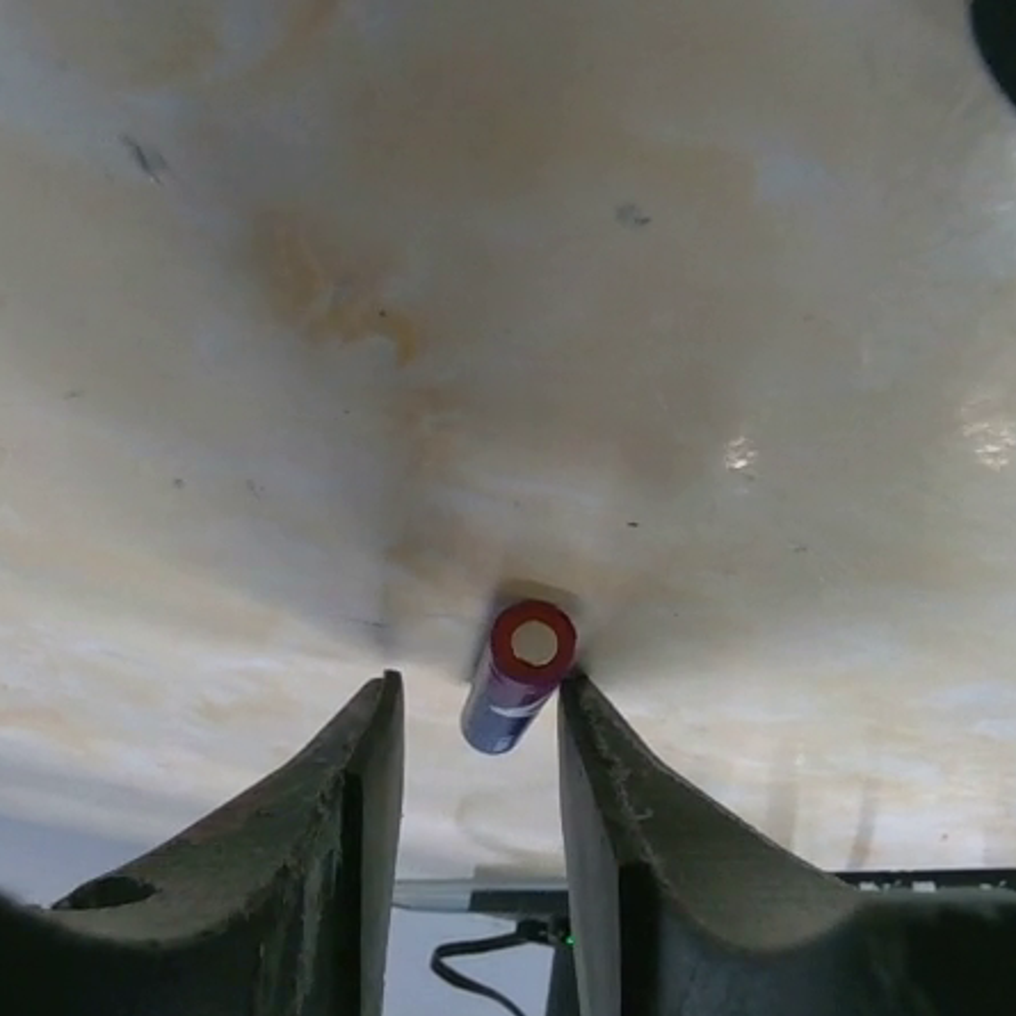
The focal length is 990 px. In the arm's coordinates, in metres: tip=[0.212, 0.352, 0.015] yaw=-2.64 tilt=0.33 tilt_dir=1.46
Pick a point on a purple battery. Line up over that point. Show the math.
Purple battery: at (530, 640)
Spot straight below the gripper: (481, 690)
Gap right in the image ≈ 0.006 m
Gap up in the image ≈ 0.028 m
Image right, in the arm's axes = (cos(yaw), sin(yaw)) = (cos(-2.64), sin(-2.64)) = (-0.877, -0.481)
Image up, in the arm's axes = (-sin(yaw), cos(yaw)) = (0.481, -0.877)
Move = gap right × image right + gap up × image up = 0.006 × (-0.877, -0.481) + 0.028 × (0.481, -0.877) = (0.008, -0.027) m
Target = tip + move = (0.212, 0.352) + (0.008, -0.027) = (0.220, 0.325) m
Distance to move = √(0.008² + (-0.027)²) = 0.028 m
Lined up before the move (within 0.02 m)? 0.028 ≥ 0.02, so no
